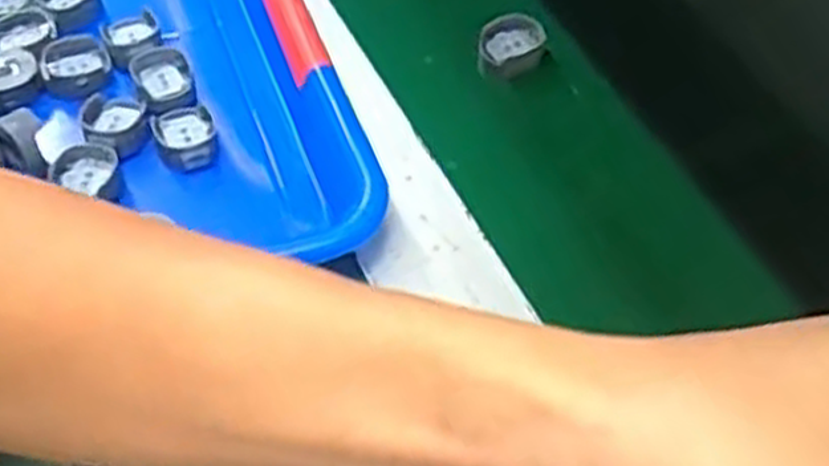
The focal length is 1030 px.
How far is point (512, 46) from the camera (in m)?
0.46
